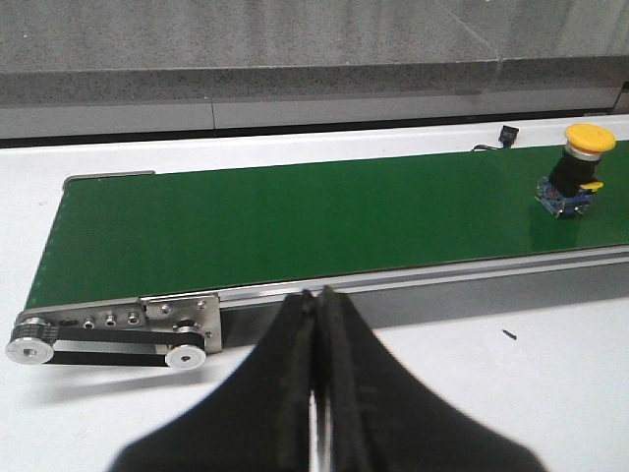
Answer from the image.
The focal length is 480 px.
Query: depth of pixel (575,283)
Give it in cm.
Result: 45.9 centimeters.
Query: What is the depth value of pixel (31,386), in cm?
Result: 35.4 centimeters.
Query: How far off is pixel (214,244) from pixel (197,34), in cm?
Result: 37.8 centimeters.
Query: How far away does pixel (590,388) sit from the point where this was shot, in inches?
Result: 14.7 inches.
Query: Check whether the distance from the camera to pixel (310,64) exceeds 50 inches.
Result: No.
